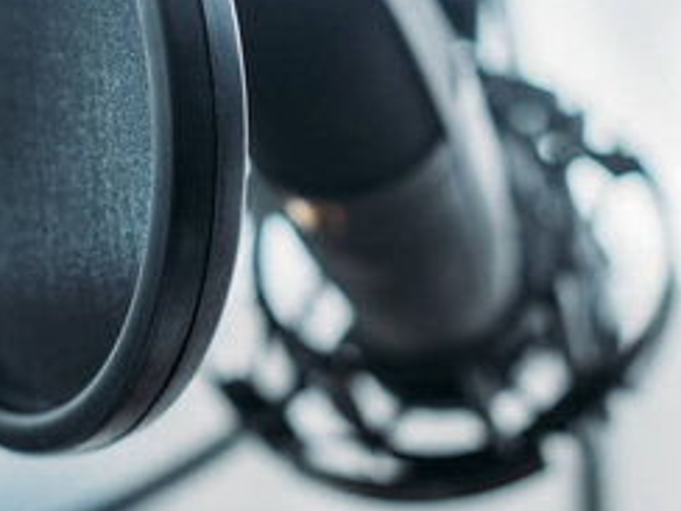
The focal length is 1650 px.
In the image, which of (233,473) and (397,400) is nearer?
(397,400)

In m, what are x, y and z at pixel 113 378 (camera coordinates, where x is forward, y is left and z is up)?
(0.34, 0.05, -0.03)

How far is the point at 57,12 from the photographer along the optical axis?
0.37 meters

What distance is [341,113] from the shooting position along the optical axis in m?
0.42

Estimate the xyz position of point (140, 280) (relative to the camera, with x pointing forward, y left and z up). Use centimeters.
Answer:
(32, 4, 0)

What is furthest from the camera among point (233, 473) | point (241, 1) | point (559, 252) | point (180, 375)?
point (233, 473)

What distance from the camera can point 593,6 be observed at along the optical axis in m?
1.52

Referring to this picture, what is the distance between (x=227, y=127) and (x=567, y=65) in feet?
4.13

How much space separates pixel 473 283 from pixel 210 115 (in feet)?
0.67

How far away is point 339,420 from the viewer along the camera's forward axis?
559 mm

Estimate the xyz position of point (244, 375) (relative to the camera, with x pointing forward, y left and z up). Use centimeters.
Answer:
(56, 3, -4)

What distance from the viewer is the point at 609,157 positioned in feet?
1.71

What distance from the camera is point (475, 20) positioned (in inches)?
20.5

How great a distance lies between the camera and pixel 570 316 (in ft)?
1.79

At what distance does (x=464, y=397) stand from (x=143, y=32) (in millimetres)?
256

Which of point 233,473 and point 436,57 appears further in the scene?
point 233,473

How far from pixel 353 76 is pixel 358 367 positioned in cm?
15

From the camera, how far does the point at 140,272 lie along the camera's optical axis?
1.06ft

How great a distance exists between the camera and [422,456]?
528 mm

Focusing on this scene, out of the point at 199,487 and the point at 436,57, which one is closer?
the point at 436,57

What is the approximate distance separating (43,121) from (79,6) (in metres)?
0.04

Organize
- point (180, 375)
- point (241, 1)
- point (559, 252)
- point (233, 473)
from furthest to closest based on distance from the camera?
point (233, 473) > point (559, 252) > point (241, 1) > point (180, 375)

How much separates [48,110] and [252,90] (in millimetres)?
61
